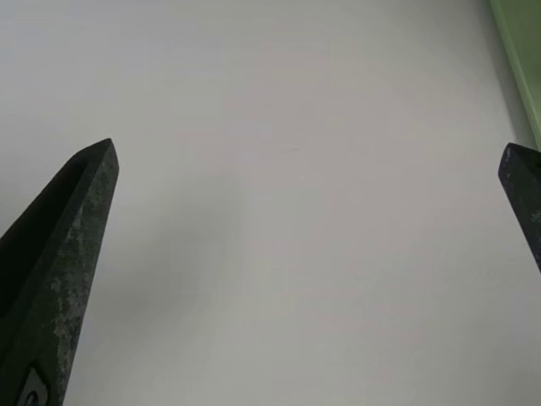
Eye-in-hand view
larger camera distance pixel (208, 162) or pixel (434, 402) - pixel (208, 162)
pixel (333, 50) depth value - 344 mm
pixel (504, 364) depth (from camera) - 286 mm
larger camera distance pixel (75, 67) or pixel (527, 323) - pixel (75, 67)
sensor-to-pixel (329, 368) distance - 291 mm
